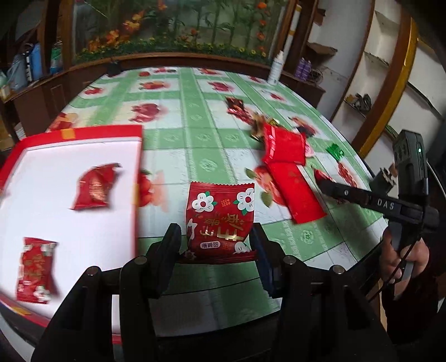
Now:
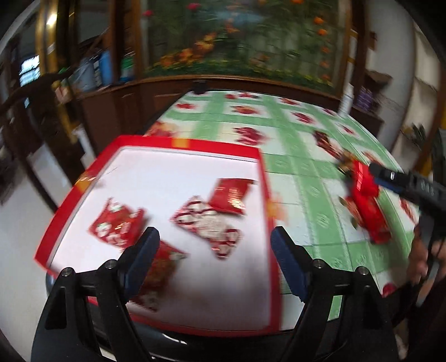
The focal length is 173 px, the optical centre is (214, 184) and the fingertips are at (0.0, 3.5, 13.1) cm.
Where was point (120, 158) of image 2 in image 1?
[23, 161]
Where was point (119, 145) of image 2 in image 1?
[22, 147]
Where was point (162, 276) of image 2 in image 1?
[41, 269]
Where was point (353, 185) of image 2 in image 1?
[265, 153]
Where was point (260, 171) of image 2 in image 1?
[139, 150]
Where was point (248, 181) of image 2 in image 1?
[114, 165]
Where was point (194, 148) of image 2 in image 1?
[79, 137]
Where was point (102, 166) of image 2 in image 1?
[8, 173]
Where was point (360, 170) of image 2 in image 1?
[272, 134]
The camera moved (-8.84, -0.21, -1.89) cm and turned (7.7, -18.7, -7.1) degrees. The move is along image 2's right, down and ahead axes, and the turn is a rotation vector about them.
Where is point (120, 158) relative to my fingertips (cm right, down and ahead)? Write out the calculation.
In image 1: (23, 161)
Lens distortion: too large to triangulate
Depth ≈ 26.4 cm
Right of the camera ≈ -16.2 cm
Down from the camera ≈ -4.5 cm
Offset = (right, down, depth) - fingertips = (-16.2, -4.5, 26.4) - (0.0, 3.5, 13.1) = (-16.2, -8.0, 13.3) cm
If I closed now, would that point be between the fingertips? no
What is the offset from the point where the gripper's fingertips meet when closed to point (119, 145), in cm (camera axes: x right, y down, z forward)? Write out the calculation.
In image 1: (22, 147)
Lens distortion: too large to triangulate
Depth ≈ 27.3 cm
Right of the camera ≈ -17.2 cm
Down from the camera ≈ -7.1 cm
Offset = (right, down, depth) - fingertips = (-17.2, -7.1, 27.3) - (0.0, 3.5, 13.1) = (-17.2, -10.6, 14.2) cm
If I closed now, would that point be between the fingertips? no
